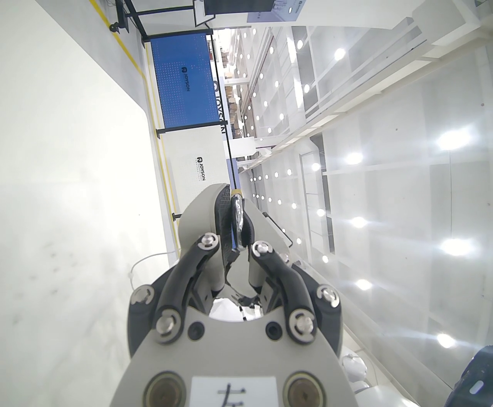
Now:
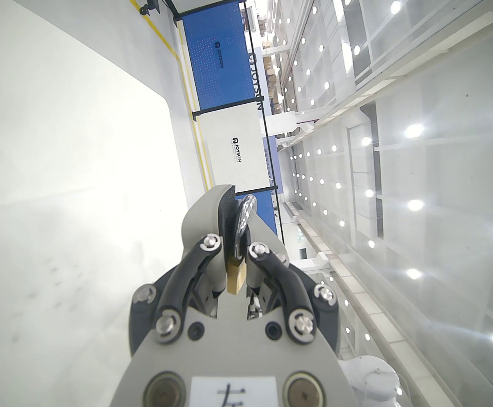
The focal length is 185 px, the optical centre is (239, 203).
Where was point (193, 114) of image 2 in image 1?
[157, 131]
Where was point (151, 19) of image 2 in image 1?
[120, 37]
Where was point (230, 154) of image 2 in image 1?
[194, 172]
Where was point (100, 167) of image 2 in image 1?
[92, 162]
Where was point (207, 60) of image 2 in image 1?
[174, 82]
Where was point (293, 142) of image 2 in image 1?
[252, 165]
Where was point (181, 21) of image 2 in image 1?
[149, 43]
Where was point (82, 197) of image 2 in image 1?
[76, 187]
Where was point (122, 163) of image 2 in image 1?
[110, 162]
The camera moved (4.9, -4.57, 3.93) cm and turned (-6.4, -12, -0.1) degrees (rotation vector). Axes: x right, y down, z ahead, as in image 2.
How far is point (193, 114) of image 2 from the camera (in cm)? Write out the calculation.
In image 1: (157, 131)
Lens distortion: small
Corrected for the turn = (157, 131) rotated by (6.4, 12, 0.1) degrees = (197, 112)
Parallax in x = 197 - 193 = 4 px, too small to triangulate
Depth ≈ 290.6 cm
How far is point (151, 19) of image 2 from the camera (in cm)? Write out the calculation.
In image 1: (120, 37)
Lens distortion: too large to triangulate
Depth ≈ 184.3 cm
